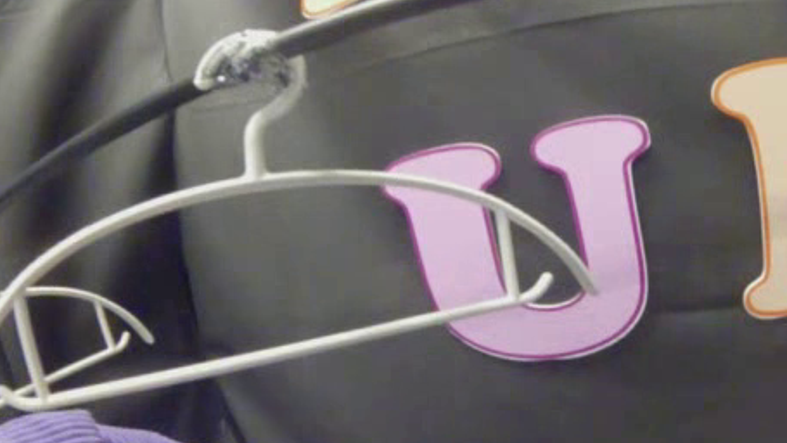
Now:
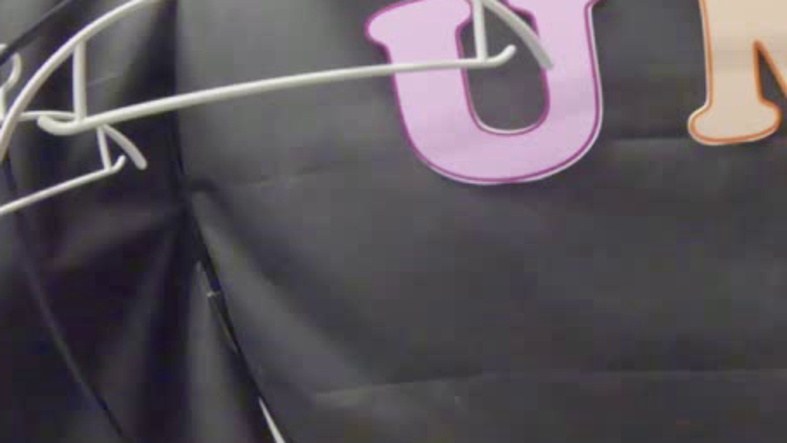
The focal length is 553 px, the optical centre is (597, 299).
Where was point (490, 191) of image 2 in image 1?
[530, 367]
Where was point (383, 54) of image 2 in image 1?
[404, 222]
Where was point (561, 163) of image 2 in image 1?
[605, 340]
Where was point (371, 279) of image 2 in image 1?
out of view
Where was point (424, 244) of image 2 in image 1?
[464, 419]
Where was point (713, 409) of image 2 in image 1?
out of view
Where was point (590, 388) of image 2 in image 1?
out of view
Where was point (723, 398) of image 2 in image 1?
out of view
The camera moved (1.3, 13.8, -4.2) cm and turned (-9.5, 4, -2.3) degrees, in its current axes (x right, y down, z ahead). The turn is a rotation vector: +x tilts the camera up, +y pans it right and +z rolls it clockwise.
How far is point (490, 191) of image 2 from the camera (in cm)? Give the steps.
Match in image 1: (530, 367)
Lens distortion: too large to triangulate
Depth: about 69.9 cm
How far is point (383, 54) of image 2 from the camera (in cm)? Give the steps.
Match in image 1: (404, 222)
Lens distortion: too large to triangulate
Depth: about 62.0 cm
